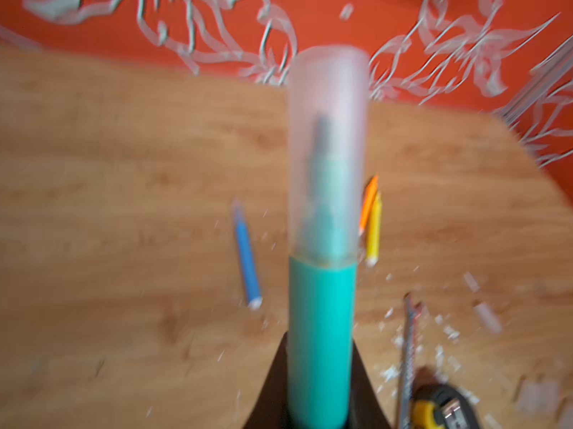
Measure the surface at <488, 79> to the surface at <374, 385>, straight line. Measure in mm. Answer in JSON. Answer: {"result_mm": 724}
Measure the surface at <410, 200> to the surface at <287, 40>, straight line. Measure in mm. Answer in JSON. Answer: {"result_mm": 375}
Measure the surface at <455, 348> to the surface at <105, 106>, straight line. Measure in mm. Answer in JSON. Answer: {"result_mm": 597}
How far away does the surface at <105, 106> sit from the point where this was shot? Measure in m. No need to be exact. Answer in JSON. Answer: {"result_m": 0.40}
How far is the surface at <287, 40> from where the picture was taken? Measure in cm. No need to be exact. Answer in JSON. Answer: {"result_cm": 47}
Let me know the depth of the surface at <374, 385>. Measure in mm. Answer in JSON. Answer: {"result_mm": 259}
